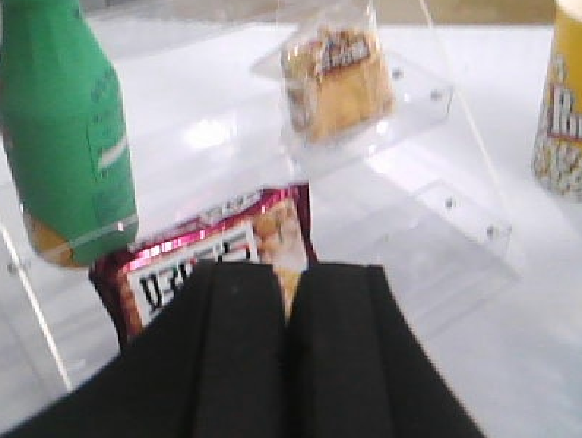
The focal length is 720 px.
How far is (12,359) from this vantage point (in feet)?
1.655

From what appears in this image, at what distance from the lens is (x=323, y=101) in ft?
1.630

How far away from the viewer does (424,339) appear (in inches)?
20.48

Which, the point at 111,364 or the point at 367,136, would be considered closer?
the point at 111,364

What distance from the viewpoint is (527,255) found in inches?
23.04

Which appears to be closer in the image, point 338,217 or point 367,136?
point 367,136

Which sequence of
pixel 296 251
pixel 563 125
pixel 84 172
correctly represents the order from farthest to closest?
pixel 563 125 → pixel 296 251 → pixel 84 172

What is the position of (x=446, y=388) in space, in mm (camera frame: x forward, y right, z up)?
(87, 18, -20)

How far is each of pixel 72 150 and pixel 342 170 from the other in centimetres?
33.9

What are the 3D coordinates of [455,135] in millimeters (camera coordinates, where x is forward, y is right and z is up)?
(716, 165, 84)

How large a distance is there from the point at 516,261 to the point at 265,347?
521mm

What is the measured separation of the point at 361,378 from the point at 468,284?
492mm

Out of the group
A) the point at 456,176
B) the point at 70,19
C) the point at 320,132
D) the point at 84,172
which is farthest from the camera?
the point at 456,176

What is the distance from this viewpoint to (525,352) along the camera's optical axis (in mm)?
513

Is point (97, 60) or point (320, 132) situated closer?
point (97, 60)

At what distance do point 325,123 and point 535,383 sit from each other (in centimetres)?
22.4

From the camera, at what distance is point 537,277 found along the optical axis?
1.856 feet

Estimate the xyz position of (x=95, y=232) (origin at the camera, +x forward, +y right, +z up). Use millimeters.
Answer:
(408, -110, -7)

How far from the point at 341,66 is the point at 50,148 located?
0.213 meters

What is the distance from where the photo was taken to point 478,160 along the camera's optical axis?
2.242ft

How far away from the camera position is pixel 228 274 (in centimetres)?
11.0

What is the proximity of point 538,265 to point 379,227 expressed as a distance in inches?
5.07

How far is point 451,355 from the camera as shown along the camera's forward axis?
1.674 ft
